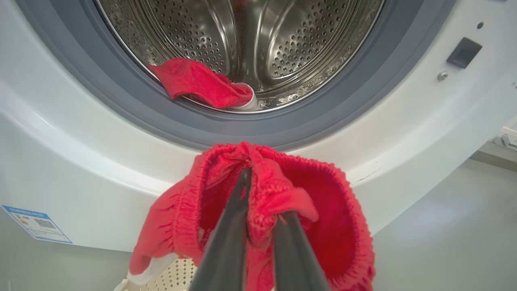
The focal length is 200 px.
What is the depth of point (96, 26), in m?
0.180
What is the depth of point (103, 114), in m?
0.193
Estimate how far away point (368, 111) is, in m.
0.203
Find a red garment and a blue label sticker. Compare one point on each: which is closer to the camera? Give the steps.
Red garment: pixel (187, 78), depth ≈ 24.3 cm
Blue label sticker: pixel (47, 228), depth ≈ 30.5 cm
Compare the depths: 24.3 < 30.5
Answer: red garment
